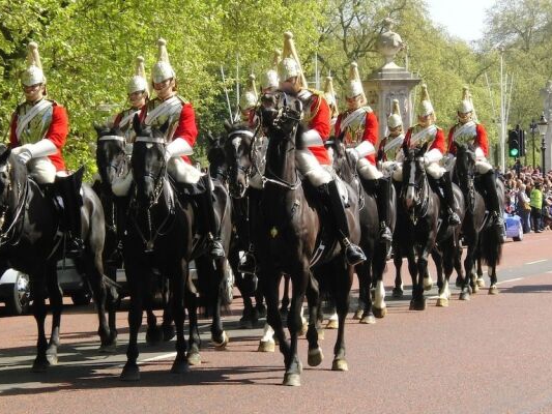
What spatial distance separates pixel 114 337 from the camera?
44.3 ft

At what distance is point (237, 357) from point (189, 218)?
4.89 feet

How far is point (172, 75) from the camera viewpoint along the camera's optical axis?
12803mm

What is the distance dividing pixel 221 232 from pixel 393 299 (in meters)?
6.90

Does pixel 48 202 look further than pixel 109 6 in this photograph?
No

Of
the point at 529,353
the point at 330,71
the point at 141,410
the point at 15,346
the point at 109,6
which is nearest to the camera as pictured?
the point at 141,410

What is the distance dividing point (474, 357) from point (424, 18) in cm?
6327

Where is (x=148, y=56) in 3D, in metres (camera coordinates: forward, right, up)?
(29.04, -2.88, 3.41)

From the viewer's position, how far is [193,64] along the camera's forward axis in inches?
1635

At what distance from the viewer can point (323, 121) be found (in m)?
12.3

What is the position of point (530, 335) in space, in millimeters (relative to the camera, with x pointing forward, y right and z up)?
(13675, 2711, -1372)

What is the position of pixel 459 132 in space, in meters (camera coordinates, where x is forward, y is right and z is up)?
(20.63, 2.94, 1.19)

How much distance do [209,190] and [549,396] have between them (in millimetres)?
4170

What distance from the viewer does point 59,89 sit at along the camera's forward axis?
81.8 ft

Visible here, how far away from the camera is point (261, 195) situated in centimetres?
1123

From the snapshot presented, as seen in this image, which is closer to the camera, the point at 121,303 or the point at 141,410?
the point at 141,410

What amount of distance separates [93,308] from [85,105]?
745 centimetres

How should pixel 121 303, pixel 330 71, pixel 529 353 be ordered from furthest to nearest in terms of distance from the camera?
pixel 330 71
pixel 121 303
pixel 529 353

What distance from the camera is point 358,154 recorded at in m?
15.9

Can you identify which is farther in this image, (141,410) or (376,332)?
(376,332)

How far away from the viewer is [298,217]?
433 inches

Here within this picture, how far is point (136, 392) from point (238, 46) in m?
42.3

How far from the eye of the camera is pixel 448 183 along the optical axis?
18987 millimetres
